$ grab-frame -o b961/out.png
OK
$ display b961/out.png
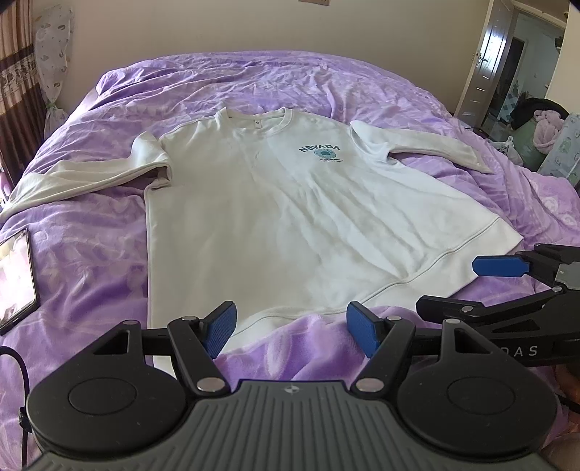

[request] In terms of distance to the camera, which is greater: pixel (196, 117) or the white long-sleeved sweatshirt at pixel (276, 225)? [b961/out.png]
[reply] pixel (196, 117)
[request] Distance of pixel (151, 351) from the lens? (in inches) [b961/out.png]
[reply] 3.2 inches
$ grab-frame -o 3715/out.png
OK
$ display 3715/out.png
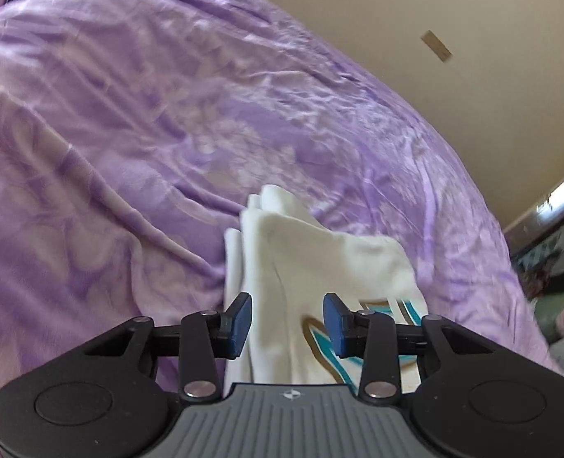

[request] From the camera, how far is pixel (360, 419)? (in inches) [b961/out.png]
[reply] 1.9 inches
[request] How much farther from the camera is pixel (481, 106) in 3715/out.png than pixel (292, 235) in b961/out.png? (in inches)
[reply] 56.4 inches
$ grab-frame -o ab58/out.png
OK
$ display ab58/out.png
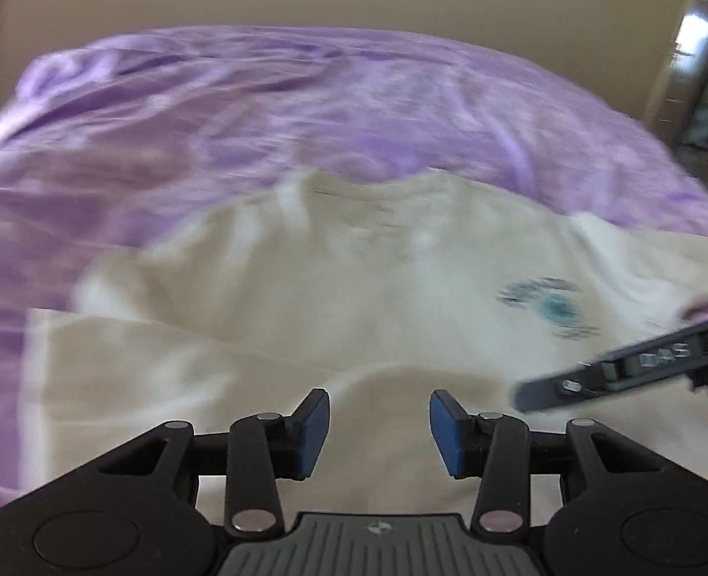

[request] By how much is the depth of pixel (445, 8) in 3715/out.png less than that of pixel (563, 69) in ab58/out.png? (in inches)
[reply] 25.3 inches
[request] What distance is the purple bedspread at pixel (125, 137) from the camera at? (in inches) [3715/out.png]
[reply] 9.3 inches
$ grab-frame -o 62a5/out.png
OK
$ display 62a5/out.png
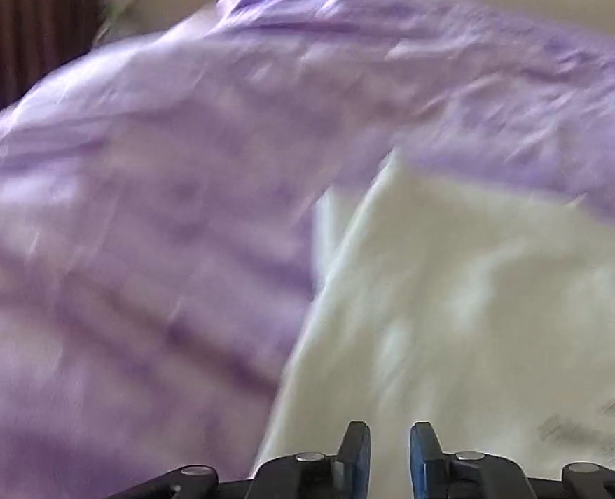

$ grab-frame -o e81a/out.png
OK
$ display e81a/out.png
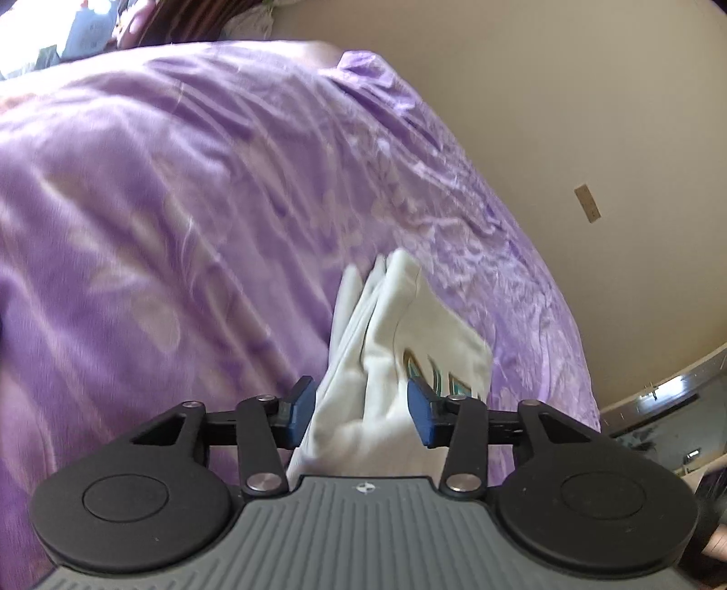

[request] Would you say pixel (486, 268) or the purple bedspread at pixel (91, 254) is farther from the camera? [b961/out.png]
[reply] the purple bedspread at pixel (91, 254)
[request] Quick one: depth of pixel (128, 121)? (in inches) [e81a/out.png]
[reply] 5.6 inches
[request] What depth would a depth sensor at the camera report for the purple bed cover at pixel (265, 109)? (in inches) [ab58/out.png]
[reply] 21.3 inches
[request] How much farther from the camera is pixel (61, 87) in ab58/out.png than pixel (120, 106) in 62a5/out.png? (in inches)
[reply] 6.0 inches
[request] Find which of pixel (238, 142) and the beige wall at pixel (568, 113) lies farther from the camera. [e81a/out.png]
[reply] the beige wall at pixel (568, 113)
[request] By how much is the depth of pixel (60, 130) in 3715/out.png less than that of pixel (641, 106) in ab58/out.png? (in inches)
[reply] 83.0 inches
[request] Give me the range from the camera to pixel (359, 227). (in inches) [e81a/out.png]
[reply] 15.0 inches
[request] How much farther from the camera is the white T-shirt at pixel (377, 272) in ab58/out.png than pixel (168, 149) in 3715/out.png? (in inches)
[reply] 3.5 inches
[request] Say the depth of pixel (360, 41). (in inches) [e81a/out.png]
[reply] 54.7 inches
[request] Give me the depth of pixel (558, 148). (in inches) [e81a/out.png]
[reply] 59.8 inches
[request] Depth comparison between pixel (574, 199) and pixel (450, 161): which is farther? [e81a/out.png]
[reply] pixel (574, 199)
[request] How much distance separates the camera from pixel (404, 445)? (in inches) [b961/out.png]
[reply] 1.5 inches
